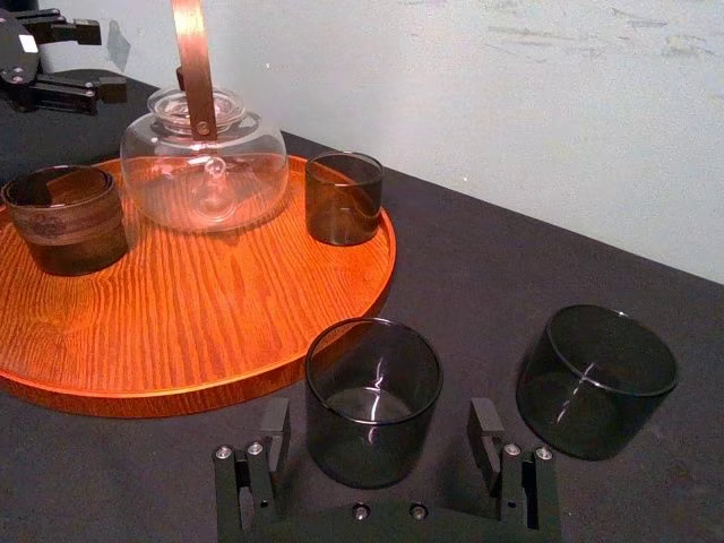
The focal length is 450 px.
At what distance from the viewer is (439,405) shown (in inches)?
10.33

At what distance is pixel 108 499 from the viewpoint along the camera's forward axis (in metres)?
0.21

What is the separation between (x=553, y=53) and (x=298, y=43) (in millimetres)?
297

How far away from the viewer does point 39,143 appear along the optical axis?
1.685ft

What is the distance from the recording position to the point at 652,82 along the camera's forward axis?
1.166 ft

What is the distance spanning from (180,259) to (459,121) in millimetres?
306

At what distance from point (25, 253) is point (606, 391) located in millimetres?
407

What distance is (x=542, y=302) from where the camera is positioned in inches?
13.55

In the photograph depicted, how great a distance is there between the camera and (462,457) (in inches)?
9.31

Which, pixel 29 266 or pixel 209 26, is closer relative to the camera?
pixel 29 266

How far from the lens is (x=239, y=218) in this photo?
1.209ft

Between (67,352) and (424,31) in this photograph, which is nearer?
(67,352)

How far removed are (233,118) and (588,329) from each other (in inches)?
11.94

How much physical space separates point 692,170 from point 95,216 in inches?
18.42

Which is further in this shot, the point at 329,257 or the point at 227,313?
the point at 329,257

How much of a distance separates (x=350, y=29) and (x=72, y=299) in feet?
1.26

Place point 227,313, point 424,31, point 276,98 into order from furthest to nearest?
point 276,98 → point 424,31 → point 227,313

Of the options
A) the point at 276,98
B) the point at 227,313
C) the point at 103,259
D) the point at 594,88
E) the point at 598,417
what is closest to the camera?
the point at 598,417

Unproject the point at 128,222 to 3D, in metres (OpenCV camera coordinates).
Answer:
(-0.207, -0.049, 0.388)

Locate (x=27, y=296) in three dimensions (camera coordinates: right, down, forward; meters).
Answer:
(-0.234, 0.013, 0.306)

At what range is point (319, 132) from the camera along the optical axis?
57.5 cm

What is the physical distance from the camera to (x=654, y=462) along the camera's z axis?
0.793 feet

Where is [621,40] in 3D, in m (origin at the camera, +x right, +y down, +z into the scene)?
(0.206, -0.192, 0.354)
